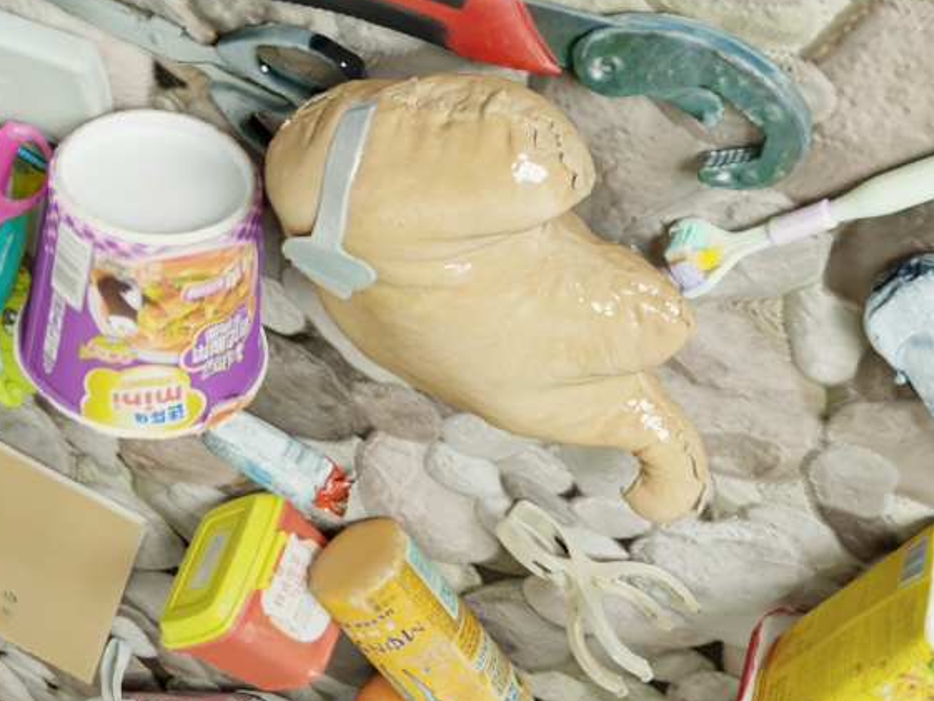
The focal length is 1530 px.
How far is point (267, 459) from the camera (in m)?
0.757
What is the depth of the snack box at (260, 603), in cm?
82.2
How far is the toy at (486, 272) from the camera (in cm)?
57.0
